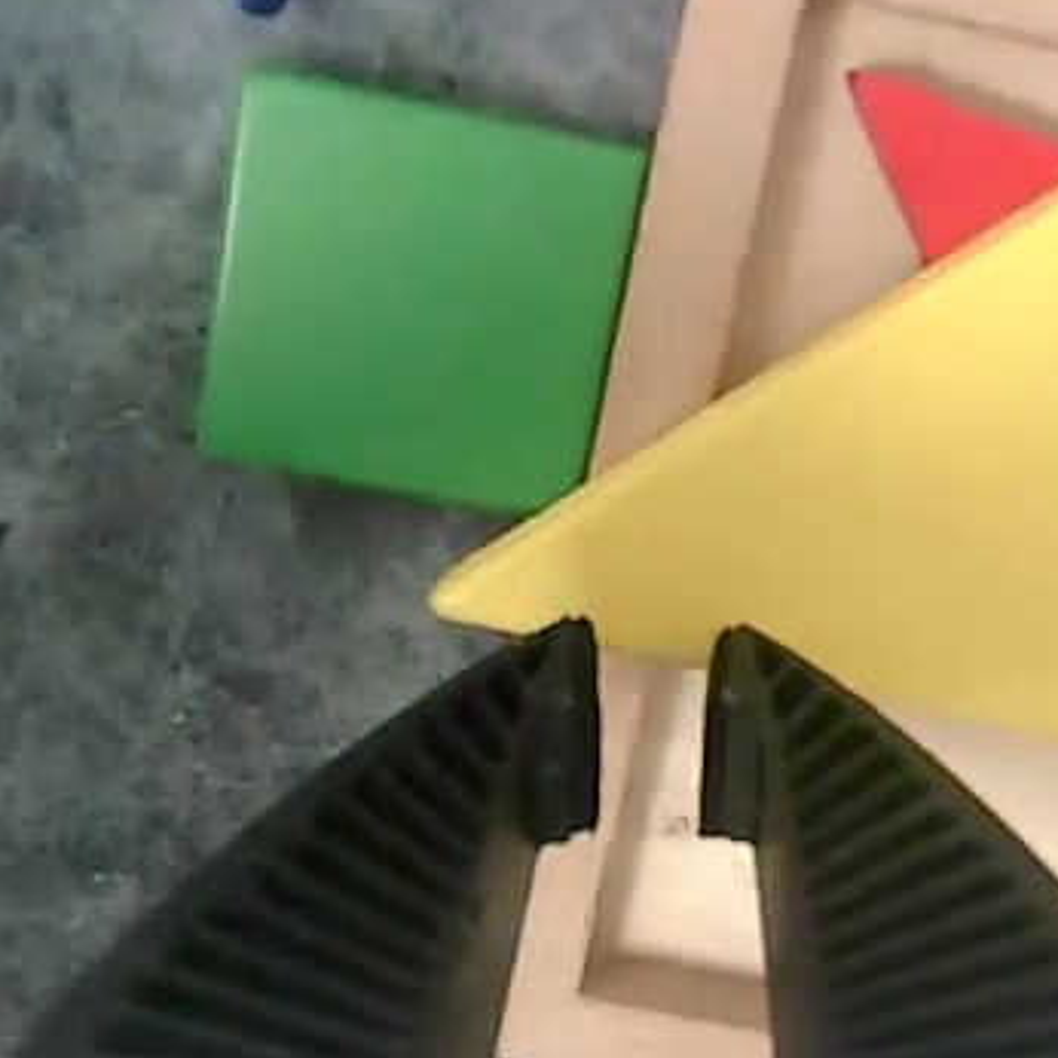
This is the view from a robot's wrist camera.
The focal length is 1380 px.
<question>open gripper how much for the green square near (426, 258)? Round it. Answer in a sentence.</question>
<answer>Measured across, the green square near (426, 258) comes to 3 cm.</answer>
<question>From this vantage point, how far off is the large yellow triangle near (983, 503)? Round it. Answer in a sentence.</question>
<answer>The large yellow triangle near (983, 503) lies at roughly 12 cm from the camera.</answer>
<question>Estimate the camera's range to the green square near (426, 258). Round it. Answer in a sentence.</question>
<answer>The distance between the lens and the green square near (426, 258) is 12 cm.</answer>
